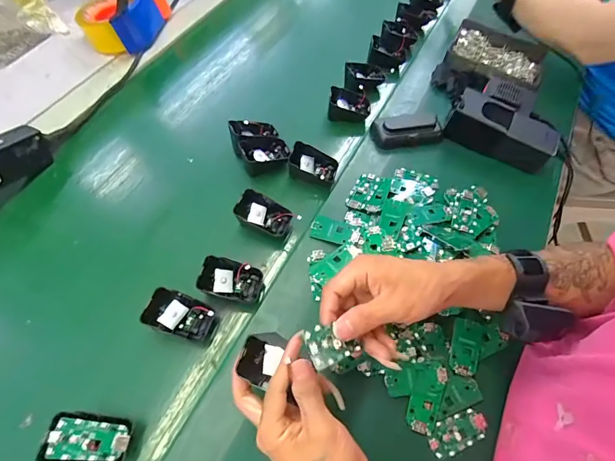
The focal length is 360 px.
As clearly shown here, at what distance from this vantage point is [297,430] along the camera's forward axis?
0.945ft

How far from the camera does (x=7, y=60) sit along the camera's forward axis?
2.112 ft

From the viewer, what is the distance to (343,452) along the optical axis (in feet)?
0.893

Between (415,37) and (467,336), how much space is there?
0.555 meters

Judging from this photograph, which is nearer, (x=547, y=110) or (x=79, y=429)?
(x=79, y=429)

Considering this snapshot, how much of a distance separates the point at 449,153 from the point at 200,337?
438 mm

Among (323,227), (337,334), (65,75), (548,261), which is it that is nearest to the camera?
(337,334)

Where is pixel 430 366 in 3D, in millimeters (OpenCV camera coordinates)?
(132, 146, 375)

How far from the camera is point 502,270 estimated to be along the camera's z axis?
0.326 metres

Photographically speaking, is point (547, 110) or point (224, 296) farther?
point (547, 110)

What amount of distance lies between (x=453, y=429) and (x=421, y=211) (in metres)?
0.253

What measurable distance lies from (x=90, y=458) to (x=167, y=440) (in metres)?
0.063

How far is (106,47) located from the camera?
2.106ft

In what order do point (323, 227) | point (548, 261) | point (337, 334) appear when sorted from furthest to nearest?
point (323, 227), point (548, 261), point (337, 334)

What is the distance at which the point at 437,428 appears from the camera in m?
0.364

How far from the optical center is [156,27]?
0.663 m

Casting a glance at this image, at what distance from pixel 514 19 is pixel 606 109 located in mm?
250

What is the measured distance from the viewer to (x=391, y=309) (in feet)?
1.001

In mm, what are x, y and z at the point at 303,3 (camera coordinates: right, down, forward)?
(-11, -946, 1497)

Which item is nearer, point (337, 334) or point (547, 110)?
point (337, 334)

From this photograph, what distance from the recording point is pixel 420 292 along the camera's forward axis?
0.310m

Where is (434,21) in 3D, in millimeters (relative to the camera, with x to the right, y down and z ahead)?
(260, -422, 709)

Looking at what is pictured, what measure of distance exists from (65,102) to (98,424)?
0.491 m
